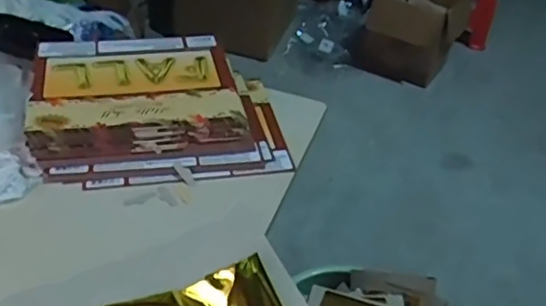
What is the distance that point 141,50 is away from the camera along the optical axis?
24.06 inches

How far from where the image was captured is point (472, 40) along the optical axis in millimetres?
2703

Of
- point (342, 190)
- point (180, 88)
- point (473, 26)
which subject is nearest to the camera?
point (180, 88)

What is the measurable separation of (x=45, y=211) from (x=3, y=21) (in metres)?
0.30

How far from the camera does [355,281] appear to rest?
109.0cm

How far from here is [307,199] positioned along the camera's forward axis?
168.4 centimetres

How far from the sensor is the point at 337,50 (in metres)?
2.13

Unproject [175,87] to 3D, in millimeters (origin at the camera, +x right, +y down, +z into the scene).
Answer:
(-95, -64, 554)

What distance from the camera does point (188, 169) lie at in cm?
51.4

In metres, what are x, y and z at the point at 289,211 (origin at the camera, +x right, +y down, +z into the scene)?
(0.049, 0.176, 1.692)

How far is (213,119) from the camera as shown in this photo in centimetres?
52.3

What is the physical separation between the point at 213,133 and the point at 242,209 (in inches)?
3.65

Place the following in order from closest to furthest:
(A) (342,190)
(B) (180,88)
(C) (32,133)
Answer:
(C) (32,133) < (B) (180,88) < (A) (342,190)

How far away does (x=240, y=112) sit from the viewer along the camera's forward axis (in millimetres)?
532

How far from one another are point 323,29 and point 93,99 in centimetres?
165.8

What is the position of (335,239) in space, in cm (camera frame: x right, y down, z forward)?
(19.2, 26.5, 173.3)

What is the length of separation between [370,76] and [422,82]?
20.7 cm

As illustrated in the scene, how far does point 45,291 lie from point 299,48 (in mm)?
1897

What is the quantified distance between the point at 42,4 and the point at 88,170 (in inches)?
37.72

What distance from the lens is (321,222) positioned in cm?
170.3

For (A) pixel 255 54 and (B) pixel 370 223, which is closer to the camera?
(B) pixel 370 223

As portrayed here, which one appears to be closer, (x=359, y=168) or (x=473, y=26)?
(x=359, y=168)

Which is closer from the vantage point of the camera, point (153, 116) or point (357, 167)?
point (153, 116)
